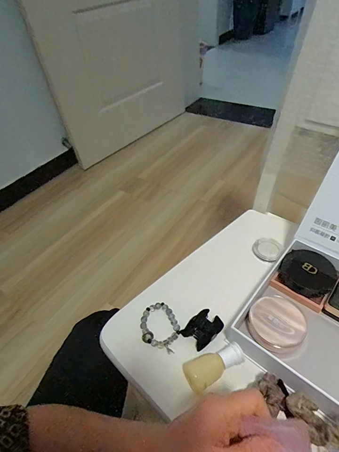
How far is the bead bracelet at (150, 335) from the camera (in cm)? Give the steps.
Opposite edges: (159, 302), (159, 349)
True span ≈ 6.7 cm
Apparent span = 349 - 302 = 47 px
Focal length ≈ 270 px
Distance = focal length · true span / apparent span = 270 · 6.7 / 47 = 38.5 cm
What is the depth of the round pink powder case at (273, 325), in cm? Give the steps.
Opposite edges: (246, 325), (307, 325)
True span ≈ 8.0 cm
Apparent span = 307 - 246 = 61 px
Distance = focal length · true span / apparent span = 270 · 8.0 / 61 = 35.4 cm
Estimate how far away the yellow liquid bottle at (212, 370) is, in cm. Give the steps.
Opposite edges: (187, 381), (242, 351)
True span ≈ 7.9 cm
Apparent span = √((242 - 187)² + (381 - 351)²) = 63 px
Distance = focal length · true span / apparent span = 270 · 7.9 / 63 = 33.9 cm
